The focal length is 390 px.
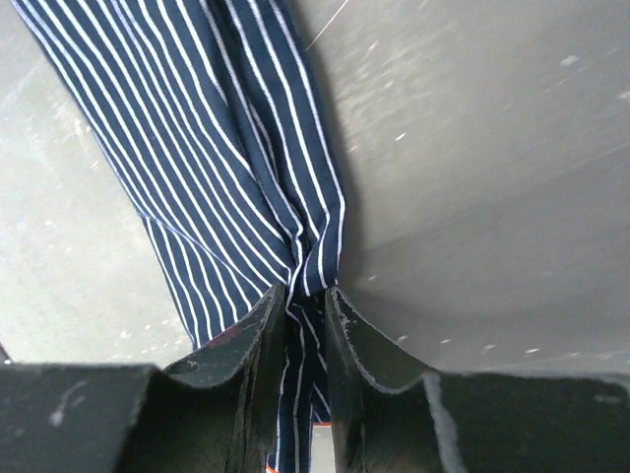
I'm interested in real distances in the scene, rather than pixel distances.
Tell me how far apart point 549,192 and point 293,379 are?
0.11 metres

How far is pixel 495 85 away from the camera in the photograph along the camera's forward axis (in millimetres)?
106

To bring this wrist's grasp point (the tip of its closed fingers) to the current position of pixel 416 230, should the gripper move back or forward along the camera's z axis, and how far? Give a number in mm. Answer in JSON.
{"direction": "back", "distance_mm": 20}

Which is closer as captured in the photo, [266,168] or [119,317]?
[266,168]

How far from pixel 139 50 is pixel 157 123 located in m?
0.03

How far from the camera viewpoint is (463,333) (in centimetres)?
13.6

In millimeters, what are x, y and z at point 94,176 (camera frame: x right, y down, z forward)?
(-103, -29, 179)

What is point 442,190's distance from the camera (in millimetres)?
122

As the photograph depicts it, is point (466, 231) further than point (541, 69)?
Yes

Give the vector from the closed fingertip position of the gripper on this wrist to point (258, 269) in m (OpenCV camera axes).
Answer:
(-0.018, -0.009, 0.001)

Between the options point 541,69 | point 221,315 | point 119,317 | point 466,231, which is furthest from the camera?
point 119,317

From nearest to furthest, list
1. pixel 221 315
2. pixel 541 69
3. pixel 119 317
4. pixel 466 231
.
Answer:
pixel 541 69 → pixel 466 231 → pixel 221 315 → pixel 119 317

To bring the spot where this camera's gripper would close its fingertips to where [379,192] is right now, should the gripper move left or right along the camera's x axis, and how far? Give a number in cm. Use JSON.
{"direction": "right", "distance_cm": 2.5}

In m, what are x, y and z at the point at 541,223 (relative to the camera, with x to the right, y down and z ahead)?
(0.068, -0.005, 0.114)

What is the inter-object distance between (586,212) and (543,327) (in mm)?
40

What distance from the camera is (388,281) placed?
5.51 inches

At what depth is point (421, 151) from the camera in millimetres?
120

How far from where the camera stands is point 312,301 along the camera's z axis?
0.469 ft

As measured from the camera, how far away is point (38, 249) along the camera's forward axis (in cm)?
21.6

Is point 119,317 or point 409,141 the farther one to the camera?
point 119,317

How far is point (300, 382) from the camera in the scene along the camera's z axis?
14.9cm

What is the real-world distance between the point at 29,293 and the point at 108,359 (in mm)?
67

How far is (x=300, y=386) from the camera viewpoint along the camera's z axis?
0.490ft

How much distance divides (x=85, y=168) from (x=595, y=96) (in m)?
0.20

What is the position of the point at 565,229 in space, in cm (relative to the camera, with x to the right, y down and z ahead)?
(7.4, -0.3, 11.2)

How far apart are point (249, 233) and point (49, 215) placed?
0.13m

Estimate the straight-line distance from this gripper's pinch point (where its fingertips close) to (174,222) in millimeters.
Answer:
62
